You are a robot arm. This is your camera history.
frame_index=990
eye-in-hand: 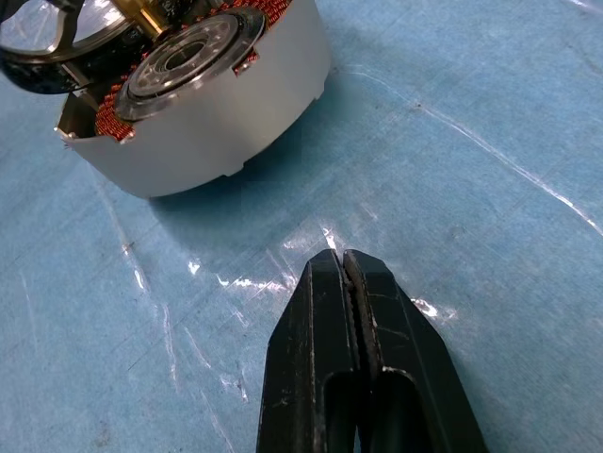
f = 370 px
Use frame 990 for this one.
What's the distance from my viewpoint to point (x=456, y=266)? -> 3.9 inches
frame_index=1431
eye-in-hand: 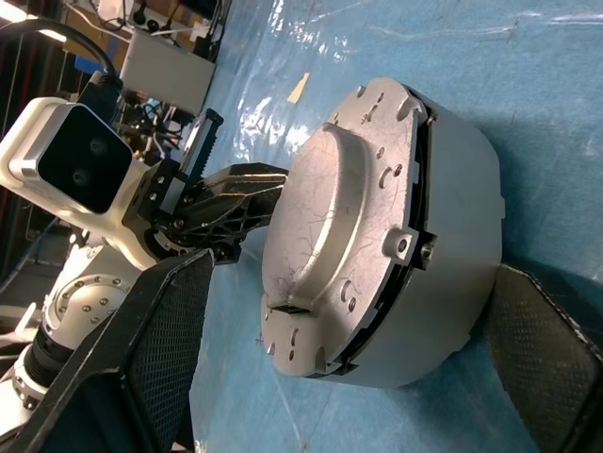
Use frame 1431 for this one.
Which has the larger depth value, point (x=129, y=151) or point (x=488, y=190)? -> point (x=129, y=151)
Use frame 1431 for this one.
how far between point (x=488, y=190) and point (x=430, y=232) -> 0.8 inches
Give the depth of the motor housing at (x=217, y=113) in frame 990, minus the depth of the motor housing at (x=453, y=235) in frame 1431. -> 1.0 inches
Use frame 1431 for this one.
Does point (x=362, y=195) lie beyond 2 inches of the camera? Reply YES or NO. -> YES
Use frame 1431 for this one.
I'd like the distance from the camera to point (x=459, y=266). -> 3.1 inches
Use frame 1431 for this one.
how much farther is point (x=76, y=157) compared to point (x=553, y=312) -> 3.9 inches
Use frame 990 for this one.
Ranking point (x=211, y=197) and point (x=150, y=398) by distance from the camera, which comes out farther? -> point (x=211, y=197)
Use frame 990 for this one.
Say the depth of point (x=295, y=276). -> 4.4 inches
